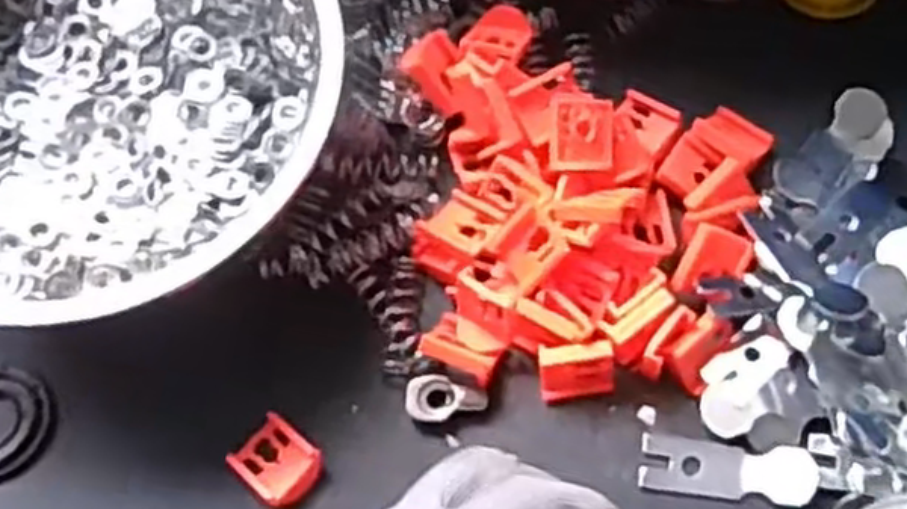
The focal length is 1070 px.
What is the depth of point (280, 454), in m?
0.39
